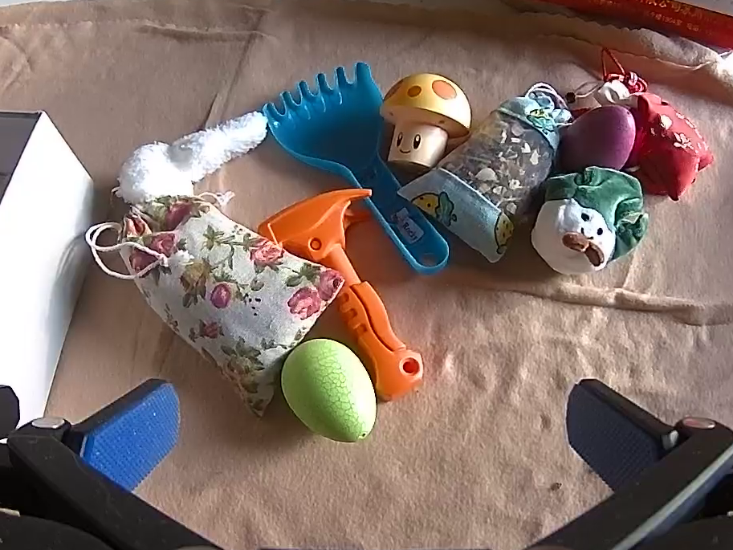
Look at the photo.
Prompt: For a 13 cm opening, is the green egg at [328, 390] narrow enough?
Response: yes

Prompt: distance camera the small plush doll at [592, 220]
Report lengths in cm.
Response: 32.9 cm or so.

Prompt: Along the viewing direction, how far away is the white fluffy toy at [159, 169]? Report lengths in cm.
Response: 36.4 cm from the camera.

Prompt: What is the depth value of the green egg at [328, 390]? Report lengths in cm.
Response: About 32.0 cm from the camera.

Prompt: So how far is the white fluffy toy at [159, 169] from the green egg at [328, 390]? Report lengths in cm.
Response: Approximately 17.7 cm.

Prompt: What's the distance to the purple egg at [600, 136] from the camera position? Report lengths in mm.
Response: It's 355 mm away.

